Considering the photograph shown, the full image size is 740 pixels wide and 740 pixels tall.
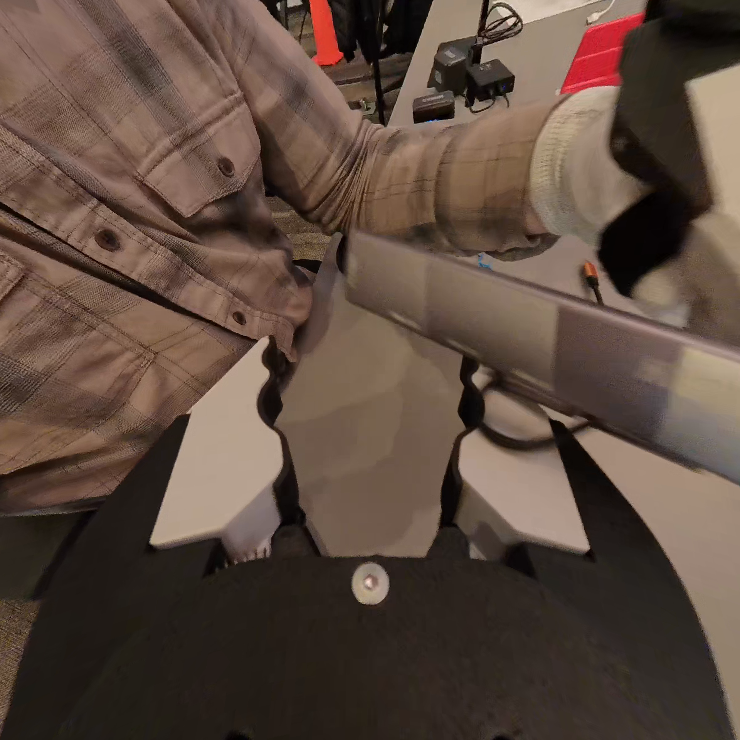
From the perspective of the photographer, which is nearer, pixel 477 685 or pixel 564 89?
pixel 477 685

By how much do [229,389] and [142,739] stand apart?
74mm

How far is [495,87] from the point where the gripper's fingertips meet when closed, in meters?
0.773

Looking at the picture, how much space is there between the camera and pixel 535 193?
205 mm

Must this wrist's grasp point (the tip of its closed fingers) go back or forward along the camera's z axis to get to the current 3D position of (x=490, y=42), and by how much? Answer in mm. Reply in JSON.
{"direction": "forward", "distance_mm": 616}

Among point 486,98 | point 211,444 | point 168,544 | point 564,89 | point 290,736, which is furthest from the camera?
point 486,98

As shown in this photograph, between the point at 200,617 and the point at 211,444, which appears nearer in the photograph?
the point at 200,617

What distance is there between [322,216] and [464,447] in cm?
35.9

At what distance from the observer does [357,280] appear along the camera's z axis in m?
0.082

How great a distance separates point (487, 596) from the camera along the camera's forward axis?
0.158 feet

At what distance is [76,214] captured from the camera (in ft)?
0.559

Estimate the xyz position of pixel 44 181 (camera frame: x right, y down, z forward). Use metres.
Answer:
(-0.164, -0.095, 0.157)

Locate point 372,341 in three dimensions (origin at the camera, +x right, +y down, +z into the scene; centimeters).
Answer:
(0.2, -3.1, 34.2)

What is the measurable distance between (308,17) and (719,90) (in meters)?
4.911

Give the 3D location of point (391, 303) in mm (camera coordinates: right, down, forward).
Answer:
(5, -16, 77)

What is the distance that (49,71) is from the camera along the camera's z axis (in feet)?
0.531

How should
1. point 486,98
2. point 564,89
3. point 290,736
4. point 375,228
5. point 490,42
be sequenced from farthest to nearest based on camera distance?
point 490,42 → point 486,98 → point 564,89 → point 375,228 → point 290,736

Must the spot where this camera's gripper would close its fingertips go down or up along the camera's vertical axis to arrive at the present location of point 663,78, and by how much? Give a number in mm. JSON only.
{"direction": "up", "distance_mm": 60}

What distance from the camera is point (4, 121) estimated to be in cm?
15.0

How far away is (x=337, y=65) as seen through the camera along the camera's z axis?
9.090 feet

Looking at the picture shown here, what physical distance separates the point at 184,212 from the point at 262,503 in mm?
235

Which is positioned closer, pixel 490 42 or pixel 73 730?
pixel 73 730

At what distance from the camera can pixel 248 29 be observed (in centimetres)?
23.8

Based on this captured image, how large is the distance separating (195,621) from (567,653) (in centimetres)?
5.2

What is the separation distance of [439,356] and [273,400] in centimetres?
24.0

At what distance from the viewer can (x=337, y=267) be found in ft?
1.352

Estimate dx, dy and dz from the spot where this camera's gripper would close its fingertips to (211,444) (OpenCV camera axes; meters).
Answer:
(-0.040, 0.034, -0.074)
